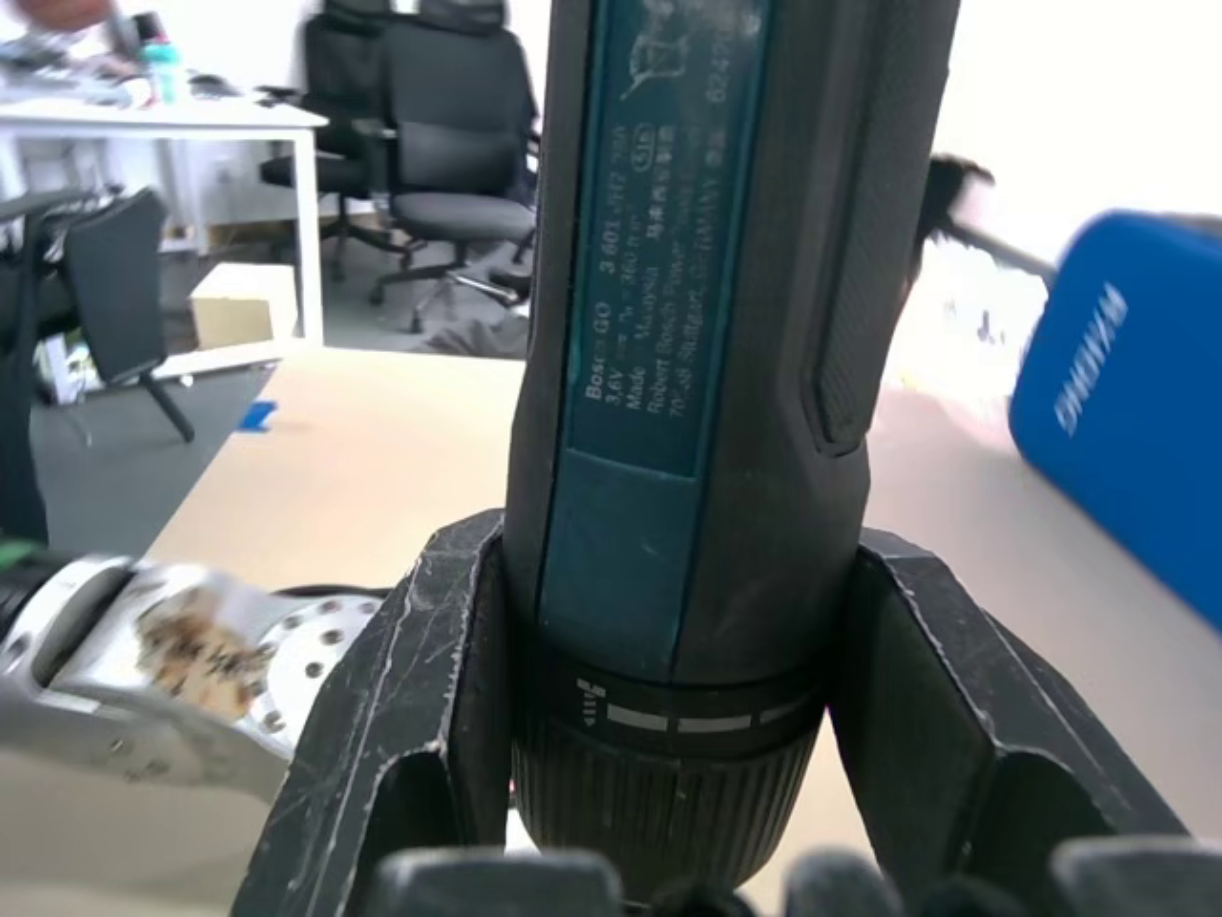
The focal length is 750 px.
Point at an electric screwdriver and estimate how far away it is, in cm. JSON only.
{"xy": [736, 144], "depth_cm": 5.7}
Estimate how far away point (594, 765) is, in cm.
7.7
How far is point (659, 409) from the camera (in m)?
0.063
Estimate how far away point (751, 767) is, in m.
0.077
